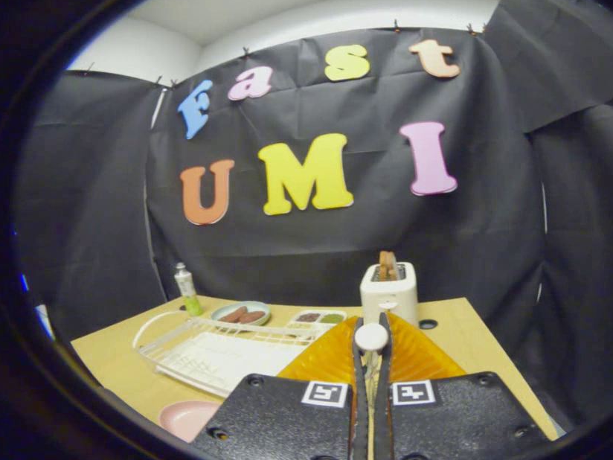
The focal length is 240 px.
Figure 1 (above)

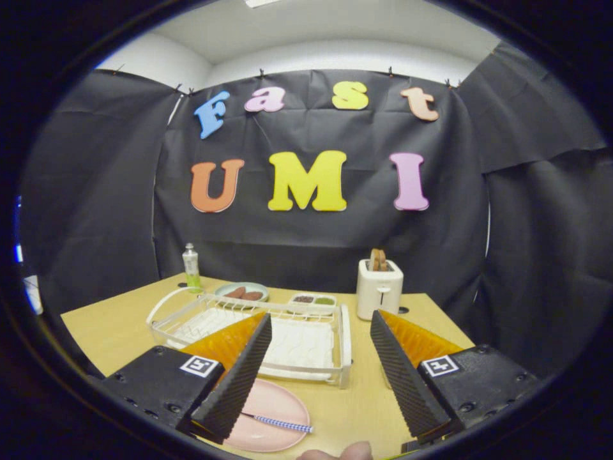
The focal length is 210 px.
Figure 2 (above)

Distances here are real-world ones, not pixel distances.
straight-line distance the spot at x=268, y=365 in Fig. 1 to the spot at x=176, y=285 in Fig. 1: 0.959 m.
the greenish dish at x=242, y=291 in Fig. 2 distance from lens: 0.710 m.
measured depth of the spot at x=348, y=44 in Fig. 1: 0.761 m.
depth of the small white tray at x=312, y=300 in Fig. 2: 0.671 m.
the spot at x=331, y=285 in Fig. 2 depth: 0.865 m.
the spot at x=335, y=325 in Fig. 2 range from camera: 0.480 m.
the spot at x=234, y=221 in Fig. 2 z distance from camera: 0.932 m.
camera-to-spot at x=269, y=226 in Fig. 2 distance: 0.907 m.
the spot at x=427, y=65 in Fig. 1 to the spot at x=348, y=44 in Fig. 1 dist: 0.387 m.
